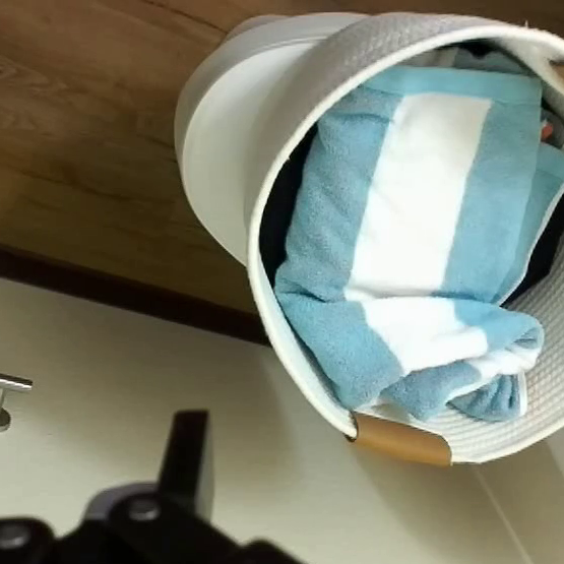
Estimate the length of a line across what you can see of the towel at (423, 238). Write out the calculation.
Physical size ≈ 31.1 cm
Edge pixels: (390, 401), (459, 70)
Size in pixels = √((459 − 390)² + (401 − 70)²) = 338 px
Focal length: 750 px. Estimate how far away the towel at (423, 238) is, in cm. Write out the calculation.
Depth = focal length × physical size ÷ size in pixels = 750 × 31.1 ÷ 338 = 69.0 cm
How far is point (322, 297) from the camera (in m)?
0.74
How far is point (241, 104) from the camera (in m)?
0.86
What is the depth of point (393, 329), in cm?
72.9
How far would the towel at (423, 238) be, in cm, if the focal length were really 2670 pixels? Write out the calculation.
Depth = focal length × physical size ÷ size in pixels = 2670 × 31.1 ÷ 338 = 245.7 cm
